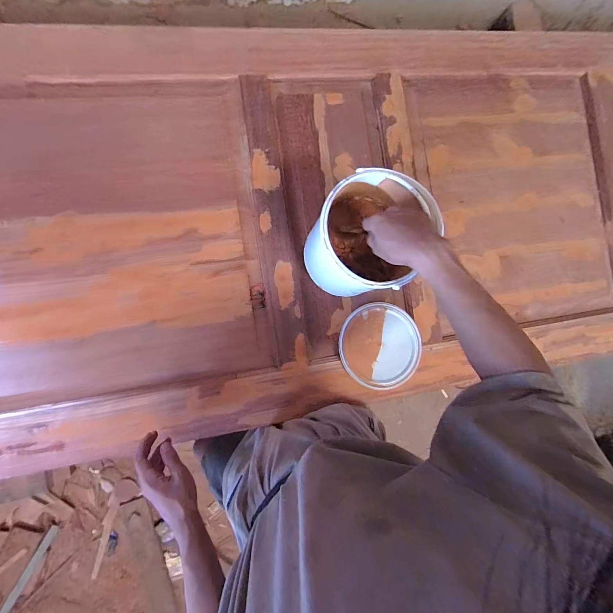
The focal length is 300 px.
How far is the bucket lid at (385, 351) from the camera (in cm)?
62.6
